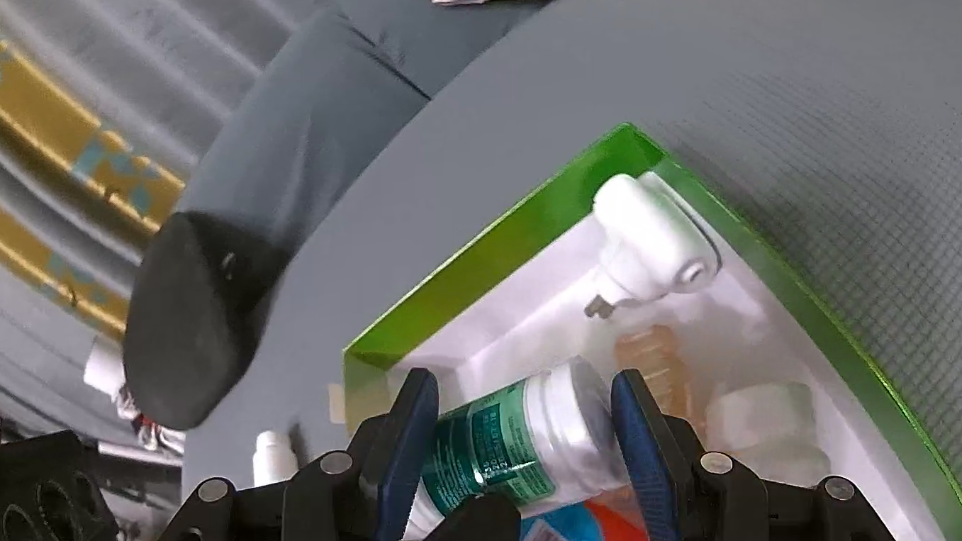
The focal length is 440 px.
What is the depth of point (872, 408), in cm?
10.0
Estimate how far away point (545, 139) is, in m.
0.355
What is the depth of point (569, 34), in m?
0.432
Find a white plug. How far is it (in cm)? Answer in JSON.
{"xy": [654, 253], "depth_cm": 18.4}
